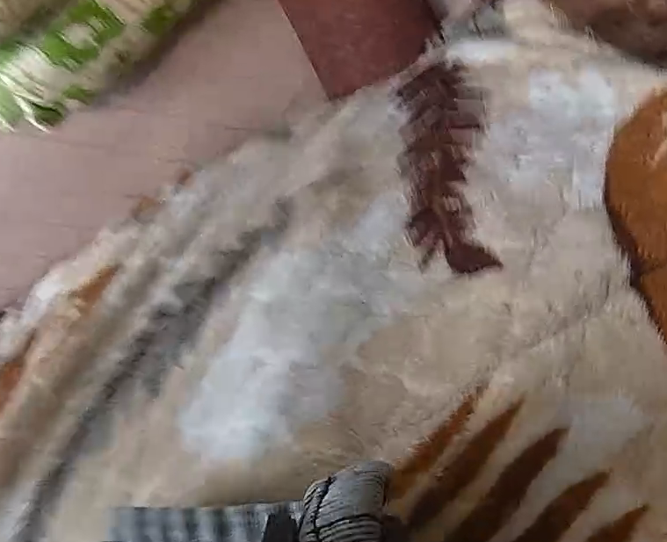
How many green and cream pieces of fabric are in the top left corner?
There is one green and cream piece of fabric there.
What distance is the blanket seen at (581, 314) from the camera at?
16.9 cm.
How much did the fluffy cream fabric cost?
The photo can't show what the fabric cost, so I can't tell.
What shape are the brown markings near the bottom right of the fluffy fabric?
Long, pointed stripes
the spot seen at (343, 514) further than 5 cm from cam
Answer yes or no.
Yes.
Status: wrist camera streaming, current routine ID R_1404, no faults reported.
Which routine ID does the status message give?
R_1404
